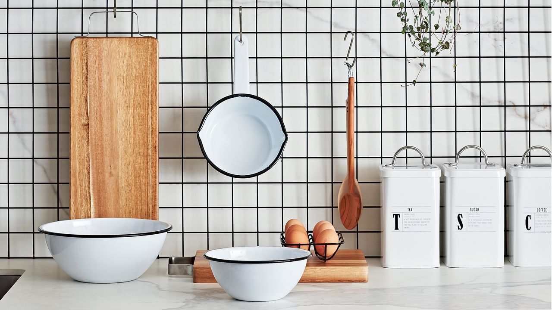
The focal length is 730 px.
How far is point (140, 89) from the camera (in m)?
1.39
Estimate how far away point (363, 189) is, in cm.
143.9
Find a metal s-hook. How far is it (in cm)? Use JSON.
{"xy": [349, 49], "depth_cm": 138.3}
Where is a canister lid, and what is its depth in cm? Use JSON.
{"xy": [473, 170], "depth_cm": 133.4}
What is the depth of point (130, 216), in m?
1.39
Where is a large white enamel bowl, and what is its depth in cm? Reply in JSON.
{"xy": [105, 247], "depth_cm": 121.3}
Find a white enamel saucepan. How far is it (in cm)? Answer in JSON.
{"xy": [242, 127], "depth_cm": 141.6}
